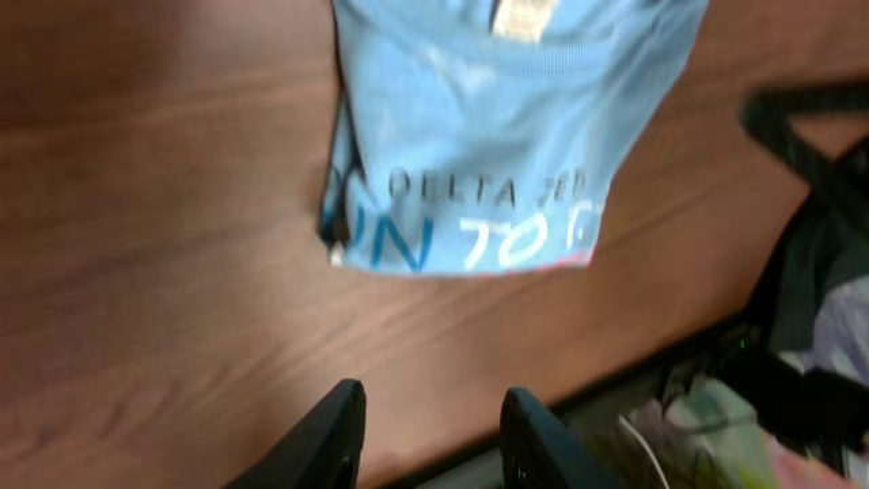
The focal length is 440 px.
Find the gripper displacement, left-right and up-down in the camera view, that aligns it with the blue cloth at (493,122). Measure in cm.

Right: 3.1 cm, up: 2.7 cm

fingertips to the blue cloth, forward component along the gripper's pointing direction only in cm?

About 17.2 cm

